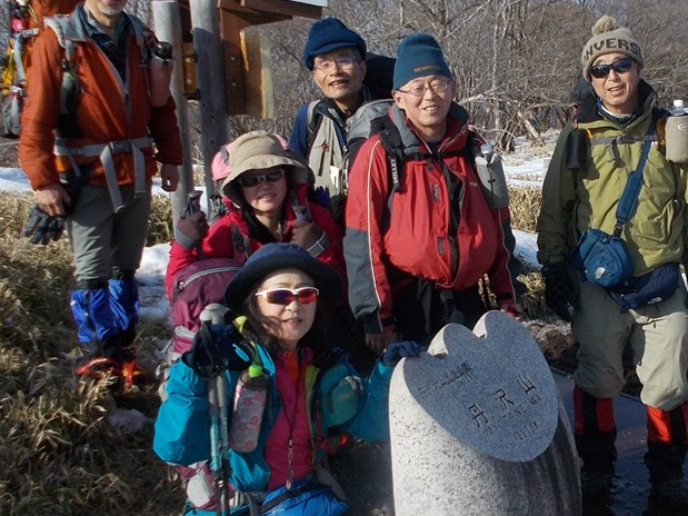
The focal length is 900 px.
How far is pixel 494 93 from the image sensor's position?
16902 millimetres

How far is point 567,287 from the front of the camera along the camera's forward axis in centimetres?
373

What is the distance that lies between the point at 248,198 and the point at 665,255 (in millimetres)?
1657

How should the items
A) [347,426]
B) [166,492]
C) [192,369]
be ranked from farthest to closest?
[166,492]
[347,426]
[192,369]

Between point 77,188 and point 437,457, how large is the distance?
2.22 meters

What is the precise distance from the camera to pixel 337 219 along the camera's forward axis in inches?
149

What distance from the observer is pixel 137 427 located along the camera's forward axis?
4099 mm

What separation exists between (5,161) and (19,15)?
55.3ft

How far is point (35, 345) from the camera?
4.29 m

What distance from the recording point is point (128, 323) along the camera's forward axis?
4331 millimetres

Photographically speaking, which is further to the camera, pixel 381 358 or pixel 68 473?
pixel 68 473

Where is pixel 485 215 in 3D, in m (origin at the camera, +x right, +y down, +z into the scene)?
(0.52, -0.16, 3.30)

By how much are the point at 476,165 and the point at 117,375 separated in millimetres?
2000

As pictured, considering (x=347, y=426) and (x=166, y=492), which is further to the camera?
(x=166, y=492)

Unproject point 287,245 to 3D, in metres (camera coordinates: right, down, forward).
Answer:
(-0.17, -0.04, 2.89)

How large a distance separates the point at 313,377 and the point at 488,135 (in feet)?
51.6

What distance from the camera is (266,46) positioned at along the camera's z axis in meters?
4.28

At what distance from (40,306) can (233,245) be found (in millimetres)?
1664

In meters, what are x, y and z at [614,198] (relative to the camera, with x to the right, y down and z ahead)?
(1.10, -0.24, 3.54)

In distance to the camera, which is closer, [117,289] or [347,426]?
[347,426]

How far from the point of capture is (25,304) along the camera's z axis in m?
4.56

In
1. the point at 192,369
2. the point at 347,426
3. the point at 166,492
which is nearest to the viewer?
the point at 192,369

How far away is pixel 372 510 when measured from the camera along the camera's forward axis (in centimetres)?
375
